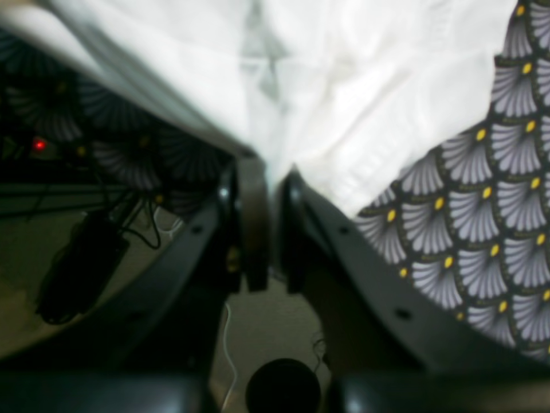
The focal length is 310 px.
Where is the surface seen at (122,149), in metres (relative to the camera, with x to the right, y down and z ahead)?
(-0.066, -0.024, 0.134)

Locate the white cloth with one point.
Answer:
(340, 86)

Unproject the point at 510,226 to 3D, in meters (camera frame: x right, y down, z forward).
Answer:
(0.121, 0.010, 0.161)

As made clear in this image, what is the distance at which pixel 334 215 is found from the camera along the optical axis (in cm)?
8.9

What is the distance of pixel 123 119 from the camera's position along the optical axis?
13.3cm

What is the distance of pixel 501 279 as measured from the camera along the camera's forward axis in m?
0.162

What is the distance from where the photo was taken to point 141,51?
0.107 m

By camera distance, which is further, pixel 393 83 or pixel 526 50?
pixel 526 50

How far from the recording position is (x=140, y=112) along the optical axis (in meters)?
0.134

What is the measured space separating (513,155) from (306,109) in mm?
118

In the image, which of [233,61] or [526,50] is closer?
[233,61]

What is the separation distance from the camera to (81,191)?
1.687 ft

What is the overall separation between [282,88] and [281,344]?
93.3 centimetres

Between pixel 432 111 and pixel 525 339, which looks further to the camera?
pixel 525 339

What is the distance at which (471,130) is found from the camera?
156 mm

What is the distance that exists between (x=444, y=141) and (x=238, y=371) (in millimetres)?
937

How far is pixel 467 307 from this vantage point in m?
0.160

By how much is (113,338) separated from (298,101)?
0.094m
